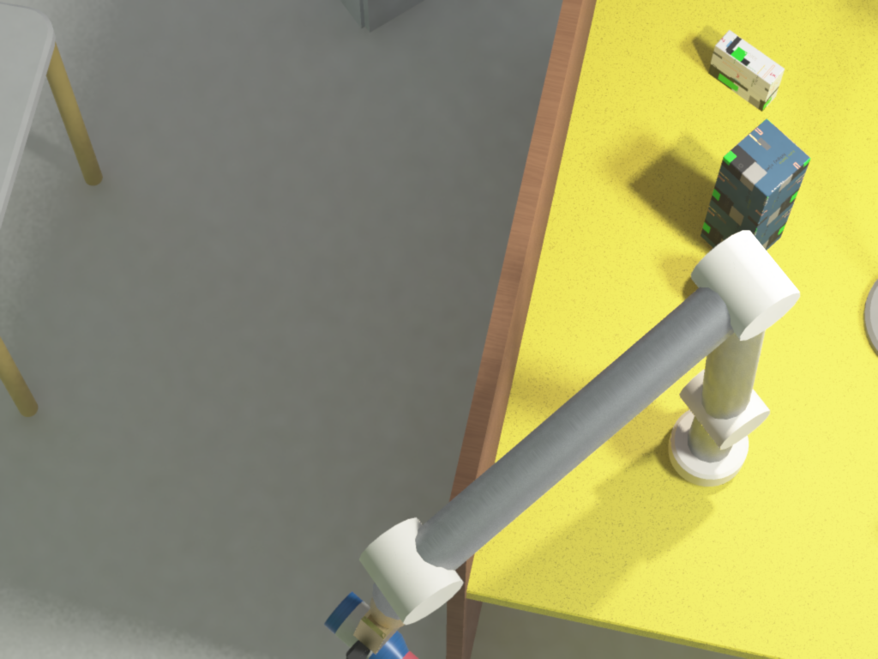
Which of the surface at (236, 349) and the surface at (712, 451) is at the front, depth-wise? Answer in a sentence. Of the surface at (236, 349) and the surface at (712, 451), the shallower in depth is the surface at (712, 451).
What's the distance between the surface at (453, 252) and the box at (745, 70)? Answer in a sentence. The distance separating the surface at (453, 252) and the box at (745, 70) is roughly 0.76 metres.
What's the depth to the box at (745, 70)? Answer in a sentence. From the viewpoint of this photo, the box at (745, 70) is 2.45 metres away.
